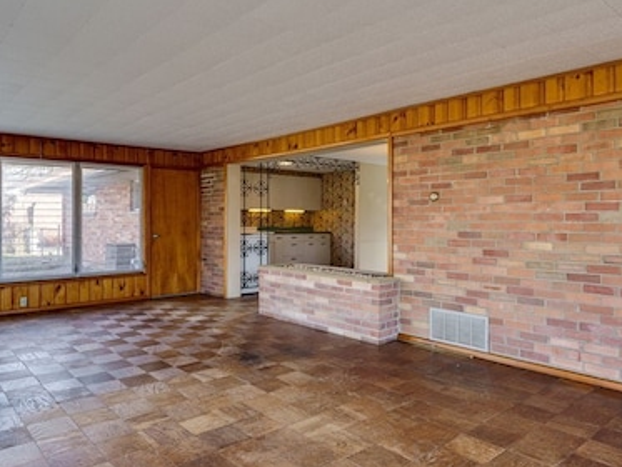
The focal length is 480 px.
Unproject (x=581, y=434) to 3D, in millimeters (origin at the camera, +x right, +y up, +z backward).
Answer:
(1585, -1182, -2982)

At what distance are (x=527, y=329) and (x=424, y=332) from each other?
1.00 m

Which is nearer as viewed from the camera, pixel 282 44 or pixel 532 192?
pixel 282 44

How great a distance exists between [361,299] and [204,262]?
12.7 feet

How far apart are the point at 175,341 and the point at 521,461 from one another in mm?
3412

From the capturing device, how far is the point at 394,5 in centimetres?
261

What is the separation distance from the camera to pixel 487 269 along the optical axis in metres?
4.45

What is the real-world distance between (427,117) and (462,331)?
210 cm

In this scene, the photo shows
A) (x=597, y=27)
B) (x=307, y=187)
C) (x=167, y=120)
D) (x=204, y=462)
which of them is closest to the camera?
(x=204, y=462)

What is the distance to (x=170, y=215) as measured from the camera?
7799 mm

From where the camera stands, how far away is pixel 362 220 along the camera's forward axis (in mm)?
9918

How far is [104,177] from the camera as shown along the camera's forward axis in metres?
7.16

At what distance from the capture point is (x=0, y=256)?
616 centimetres

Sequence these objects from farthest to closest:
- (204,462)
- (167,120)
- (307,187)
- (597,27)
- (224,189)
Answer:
(307,187) → (224,189) → (167,120) → (597,27) → (204,462)

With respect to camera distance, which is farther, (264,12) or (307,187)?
(307,187)

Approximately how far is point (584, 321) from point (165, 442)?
323 centimetres

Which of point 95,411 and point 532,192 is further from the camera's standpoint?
point 532,192

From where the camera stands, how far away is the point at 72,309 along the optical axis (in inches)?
258

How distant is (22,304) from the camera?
6.29 m

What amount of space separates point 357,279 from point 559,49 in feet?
9.09

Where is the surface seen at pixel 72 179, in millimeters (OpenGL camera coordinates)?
(-3539, 806, -6797)

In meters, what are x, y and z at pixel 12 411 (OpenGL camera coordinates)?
(-2.00, -1.18, -3.10)

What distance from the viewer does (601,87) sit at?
12.2ft
